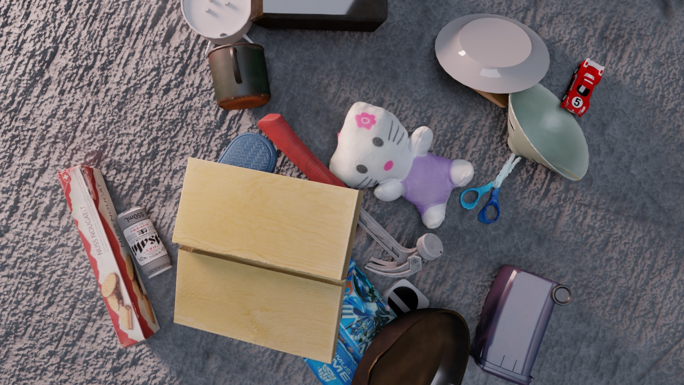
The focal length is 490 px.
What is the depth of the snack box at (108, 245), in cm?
73.7
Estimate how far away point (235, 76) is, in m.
0.688
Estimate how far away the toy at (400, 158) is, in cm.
74.2
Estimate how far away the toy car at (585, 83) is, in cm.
77.7
